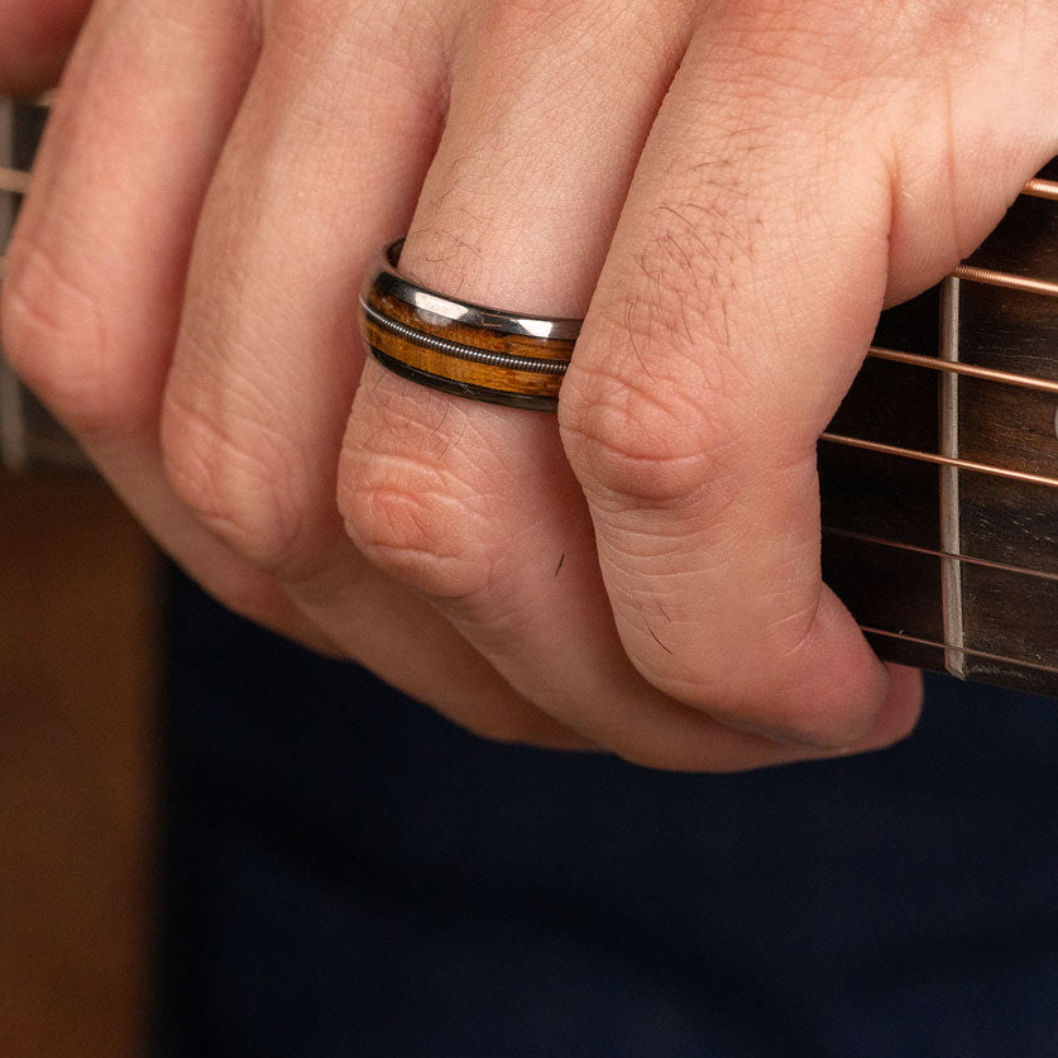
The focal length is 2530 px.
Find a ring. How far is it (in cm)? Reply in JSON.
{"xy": [463, 341], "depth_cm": 24.0}
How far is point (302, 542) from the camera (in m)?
0.277
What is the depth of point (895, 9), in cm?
22.2
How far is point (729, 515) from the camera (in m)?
0.233
